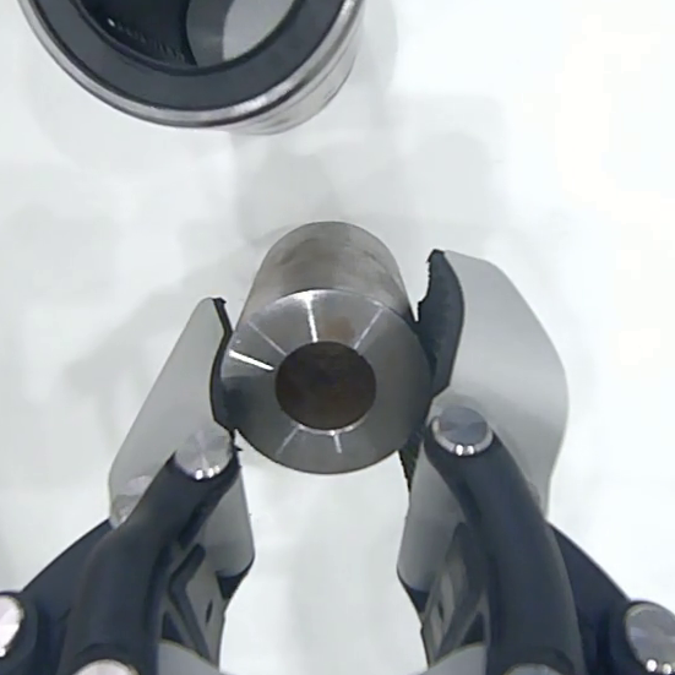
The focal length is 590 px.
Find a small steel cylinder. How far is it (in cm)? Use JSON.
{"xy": [319, 379], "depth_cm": 9.5}
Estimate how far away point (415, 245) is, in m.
0.16
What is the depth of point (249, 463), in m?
0.18
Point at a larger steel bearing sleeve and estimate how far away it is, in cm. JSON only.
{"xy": [184, 4], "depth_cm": 14.1}
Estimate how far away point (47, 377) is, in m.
0.17
